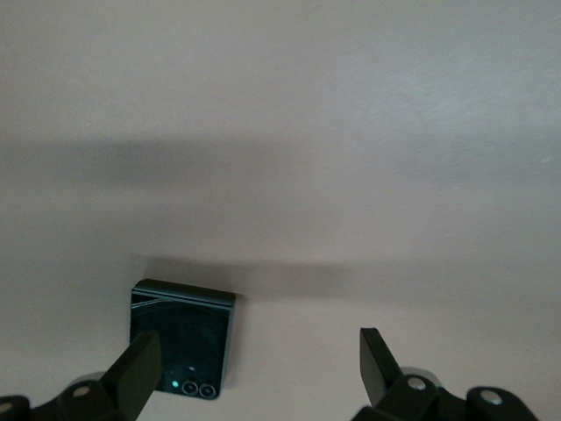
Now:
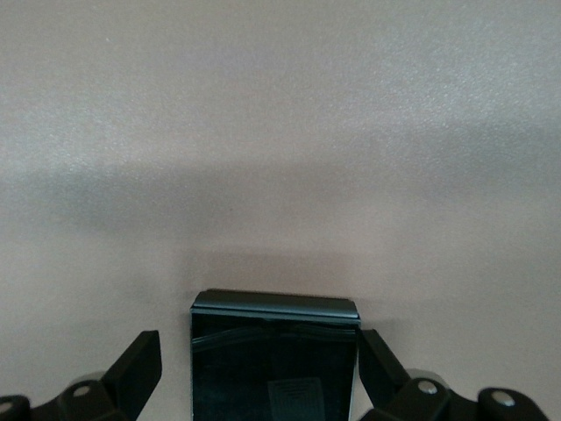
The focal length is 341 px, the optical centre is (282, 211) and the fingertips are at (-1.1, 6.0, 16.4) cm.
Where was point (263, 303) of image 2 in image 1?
[179, 292]
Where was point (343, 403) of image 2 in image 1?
[219, 359]
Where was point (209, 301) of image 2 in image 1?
[144, 287]
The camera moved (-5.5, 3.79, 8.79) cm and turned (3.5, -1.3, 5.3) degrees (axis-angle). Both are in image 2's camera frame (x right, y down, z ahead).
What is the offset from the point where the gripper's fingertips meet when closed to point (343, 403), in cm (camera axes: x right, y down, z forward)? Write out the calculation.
Same point in image 1: (219, 359)
Lens distortion: small
Without the rotation = (219, 359) rotated by (-3.5, 1.3, -5.3) degrees = (240, 389)
Shift in x = 240 − 343 = -103 px
Pixels from centre = 240 − 282 = -42 px
Depth = (focal length × move right − pixels from centre × move ahead) ÷ shift = (341 × (-5.5) − (-42) × 8.79) ÷ (-103) = (-1875.5 − (-369.18)) ÷ (-103) = -1506.32 ÷ (-103) = 14.6 cm
Right of the camera = (x − centre x) × depth ÷ focal length = (343 − 282) × 14.6 ÷ 341 = 2.6 cm
Down from the camera = (y − centre y) × depth ÷ focal length = (403 − 211) × 14.6 ÷ 341 = 8.2 cm
Offset = (right, down, depth) − fingertips = (2.6, 8.2, 14.6) − (-1.1, 6.0, 16.4) = (3.7, 2.2, -1.8) cm
Is that point where the fingertips would close? no
